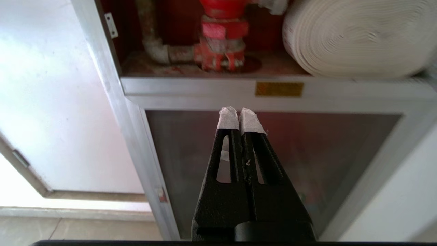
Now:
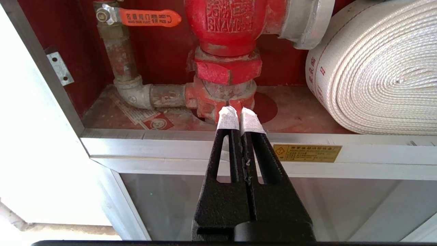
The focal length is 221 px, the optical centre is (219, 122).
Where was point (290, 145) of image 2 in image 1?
[268, 82]
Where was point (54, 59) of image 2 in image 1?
[108, 18]
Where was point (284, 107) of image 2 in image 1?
[267, 63]
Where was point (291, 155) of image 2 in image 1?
[269, 90]
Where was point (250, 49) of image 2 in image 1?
[240, 13]
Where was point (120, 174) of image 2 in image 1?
[145, 111]
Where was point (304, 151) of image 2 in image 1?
[278, 87]
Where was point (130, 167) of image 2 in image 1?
[153, 104]
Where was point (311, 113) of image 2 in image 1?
[286, 66]
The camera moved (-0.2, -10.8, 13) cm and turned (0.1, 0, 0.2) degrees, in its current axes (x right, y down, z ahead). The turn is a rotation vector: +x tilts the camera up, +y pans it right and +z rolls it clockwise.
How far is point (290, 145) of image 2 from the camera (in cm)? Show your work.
In image 1: (268, 82)
Lens distortion: small
With the camera's turn undone = (268, 82) rotated by (-0.1, 0, -0.2) degrees = (268, 82)
Disparity in y = 82 - 145 = -63 px
Pixels from centre = 82 - 122 = -40 px
Depth = (focal length * move down - pixels from centre * move ahead) / disparity = (221 * (-10.8) - (-40) * 13) / (-63) = (-2386.8 - (-520)) / (-63) = -1866.8 / (-63) = 29.6 cm
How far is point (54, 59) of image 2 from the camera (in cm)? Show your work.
In image 1: (108, 18)
Lens distortion: small
With the camera's turn undone = (108, 18) rotated by (-0.1, 0, -0.2) degrees = (108, 19)
Disparity in x = 108 - 54 = 54 px
Pixels from centre = 108 - 219 = -111 px
Depth = (focal length * move right - pixels from centre * move ahead) / disparity = (221 * (-0.2) - (-111) * 13) / 54 = (-44.2 - (-1443)) / 54 = 1398.8 / 54 = 25.9 cm
